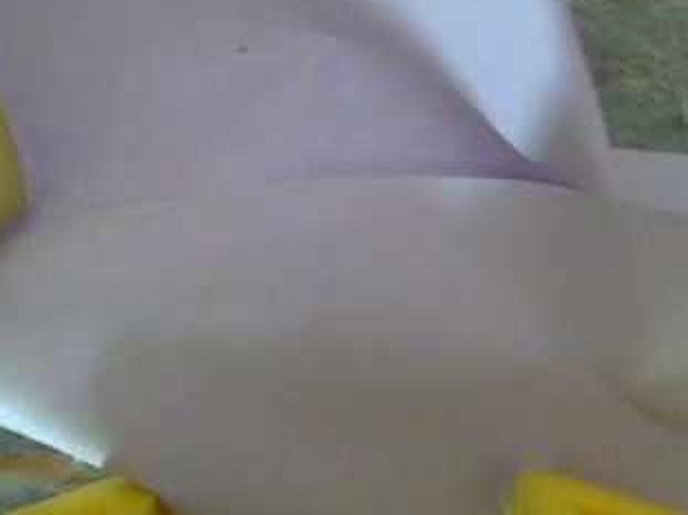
From where this photo was taken, how far away is the spot at pixel x=483, y=323? (in millimetres) Reply in plain English. Answer: Roughly 105mm from the viewpoint.
Work out how far the spot at pixel x=454, y=12 is from the camera's viewpoint. (in millimetres) Reply in plain English. Answer: Around 118mm.
Give the depth of the spot at pixel x=178, y=235 relative to the camera. (in millimetres) Reply in plain English. Answer: Depth: 107mm.
How far is the spot at pixel x=65, y=158 from where the picture was taken? (in millimetres) Reply in plain English. Answer: It's about 118mm away.
Can you tell how far the spot at pixel x=142, y=390 is from the camera? (in millimetres) Reply in plain English. Answer: Close to 101mm.
What's the range from the camera to the spot at pixel x=195, y=242? (in millimetres) Reply in plain English. Answer: It's 107mm away.
